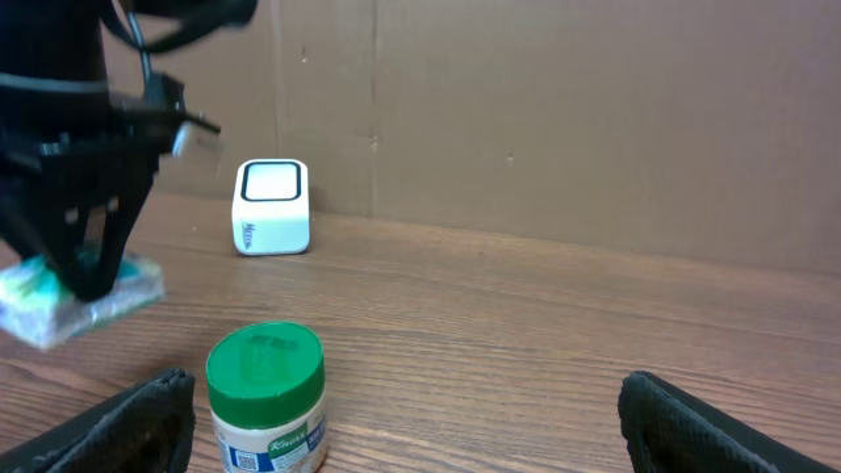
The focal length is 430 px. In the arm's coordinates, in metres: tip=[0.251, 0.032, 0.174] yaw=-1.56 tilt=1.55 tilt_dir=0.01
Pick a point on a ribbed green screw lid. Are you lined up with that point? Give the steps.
Ribbed green screw lid: pixel (267, 359)
Going straight down, the gripper lands: below the image
Gap right in the image: about -0.081 m
Gap up in the image: about 0.120 m
Image right, in the arm's axes = (cos(yaw), sin(yaw)) = (cos(-1.56), sin(-1.56)) = (0.011, -1.000)
Image up, in the arm's axes = (-sin(yaw), cos(yaw)) = (1.000, 0.011)
Move = gap right * image right + gap up * image up = -0.081 * (0.011, -1.000) + 0.120 * (1.000, 0.011) = (0.119, 0.082) m
Target = tip + move = (0.251, 0.032) + (0.119, 0.082) = (0.370, 0.114) m
Length of the move = sqrt(0.119^2 + 0.082^2) = 0.145 m
Lined up (within 0.02 m)? 0.145 >= 0.02, so no
